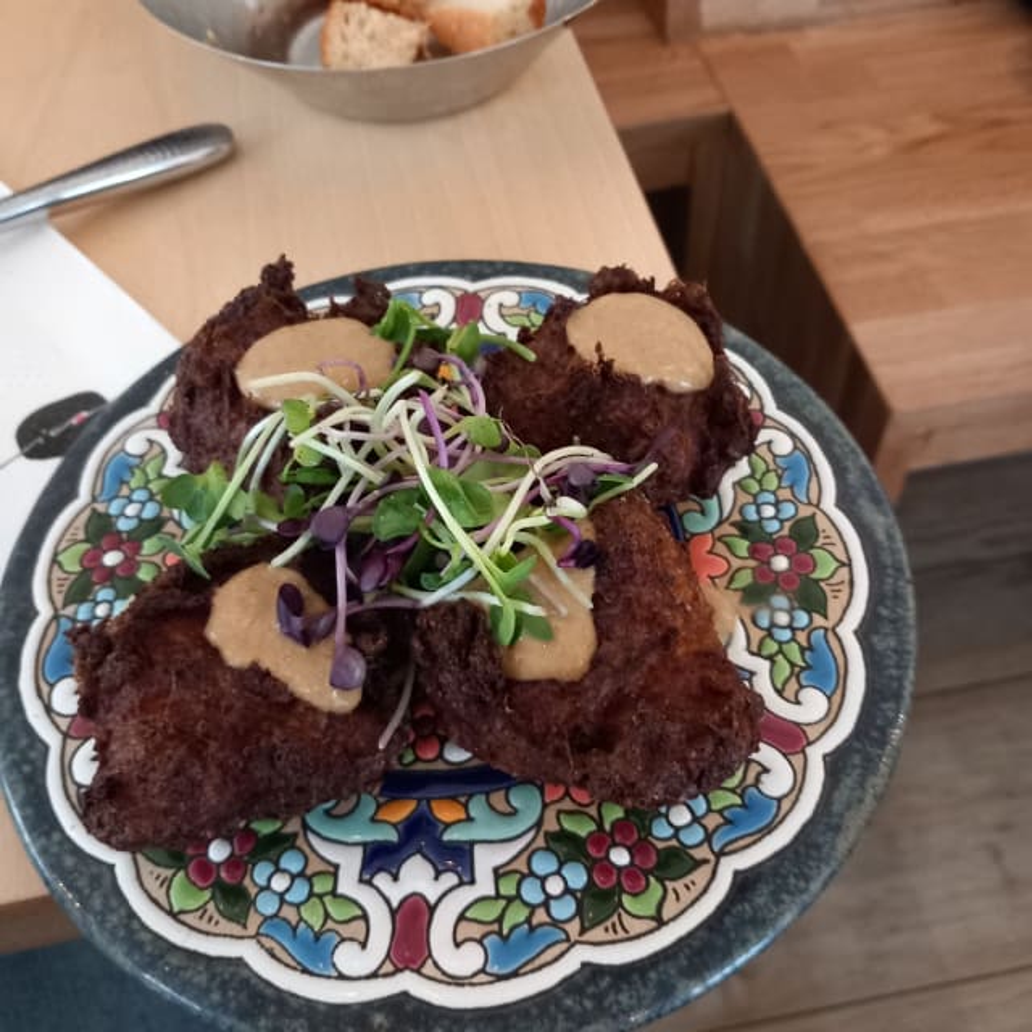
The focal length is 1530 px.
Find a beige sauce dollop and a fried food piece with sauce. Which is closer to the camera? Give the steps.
Beige sauce dollop: at (312, 357), depth ~ 45.3 cm
Fried food piece with sauce: at (626, 686), depth ~ 39.8 cm
Depths: 39.8 < 45.3
Closer: fried food piece with sauce
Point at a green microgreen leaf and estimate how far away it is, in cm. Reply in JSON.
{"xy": [463, 499], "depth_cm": 41.1}
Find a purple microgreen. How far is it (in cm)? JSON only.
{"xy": [342, 649], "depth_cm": 39.9}
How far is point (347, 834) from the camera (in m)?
0.401
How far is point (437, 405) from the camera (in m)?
0.440
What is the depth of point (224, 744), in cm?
39.1
